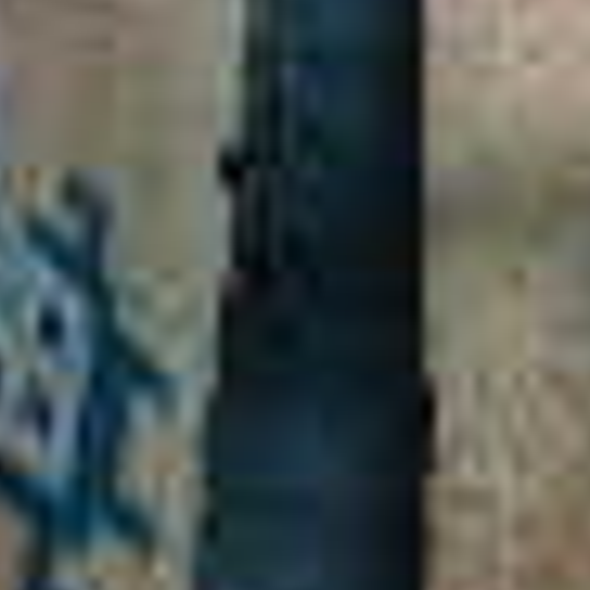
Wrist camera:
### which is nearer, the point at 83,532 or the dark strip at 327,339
The dark strip at 327,339 is the nearer one.

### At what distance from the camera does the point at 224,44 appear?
Depth: 33.3 centimetres.

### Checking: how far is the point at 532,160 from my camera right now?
It's 34.3 centimetres away.

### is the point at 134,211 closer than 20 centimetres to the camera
Nope.

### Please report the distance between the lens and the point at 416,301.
About 19.8 centimetres.

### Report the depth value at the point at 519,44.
About 36.0 centimetres.

